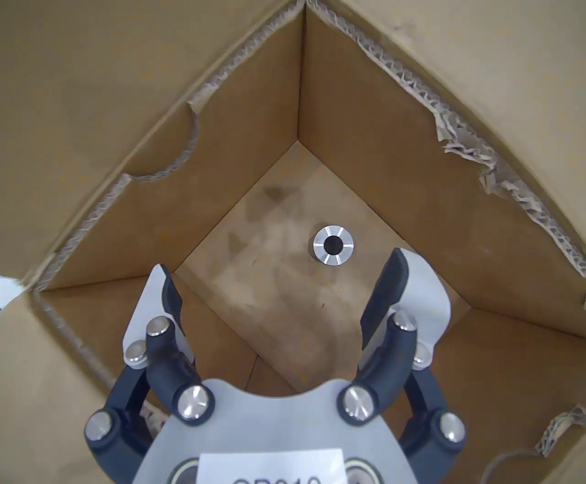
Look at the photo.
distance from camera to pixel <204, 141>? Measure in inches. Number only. 5.6
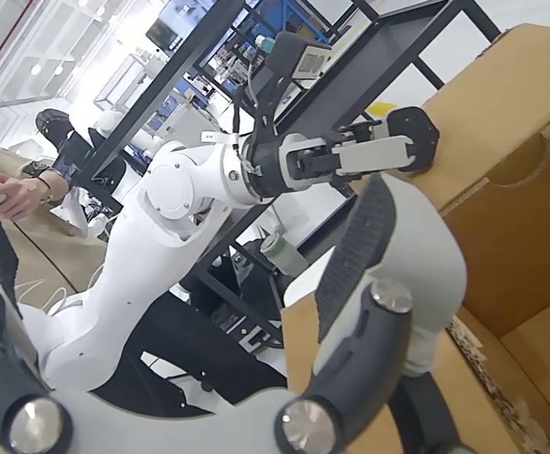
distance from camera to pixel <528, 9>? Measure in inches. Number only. 71.9
